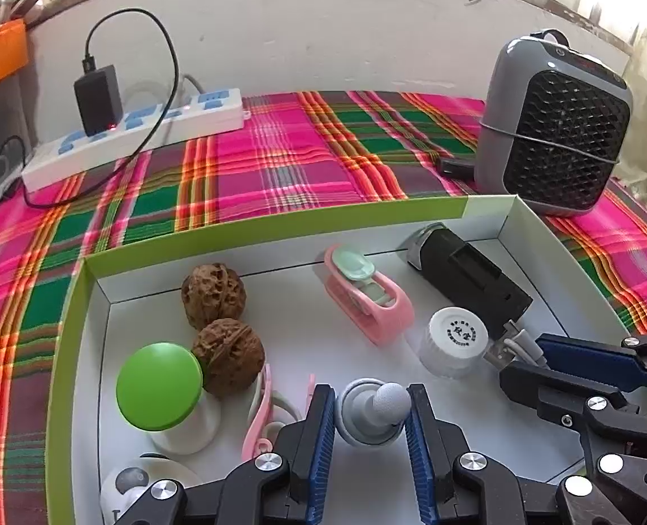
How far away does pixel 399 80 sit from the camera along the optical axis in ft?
1.52

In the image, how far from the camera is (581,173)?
19.4 cm

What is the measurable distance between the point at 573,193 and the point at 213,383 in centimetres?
26.1

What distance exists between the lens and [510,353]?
0.13 meters

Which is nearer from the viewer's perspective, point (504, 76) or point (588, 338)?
point (588, 338)

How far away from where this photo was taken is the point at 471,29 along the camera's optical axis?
0.41m

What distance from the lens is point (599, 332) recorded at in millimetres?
128

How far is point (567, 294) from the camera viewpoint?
0.15 m

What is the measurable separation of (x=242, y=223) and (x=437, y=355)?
0.333 ft

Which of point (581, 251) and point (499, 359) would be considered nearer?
point (499, 359)

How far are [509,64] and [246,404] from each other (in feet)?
0.79

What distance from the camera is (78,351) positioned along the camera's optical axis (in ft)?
0.39

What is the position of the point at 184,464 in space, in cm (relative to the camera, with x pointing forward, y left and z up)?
(10.8, 5.6, -7.4)

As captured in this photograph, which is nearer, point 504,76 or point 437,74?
point 504,76

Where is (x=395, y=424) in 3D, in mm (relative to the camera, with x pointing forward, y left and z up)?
(103, -23, -53)

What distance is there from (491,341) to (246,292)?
4.75 inches

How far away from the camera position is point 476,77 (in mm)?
463

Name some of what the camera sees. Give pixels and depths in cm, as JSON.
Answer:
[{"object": "green-topped white bottle", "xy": [160, 388], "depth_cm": 10.0}]
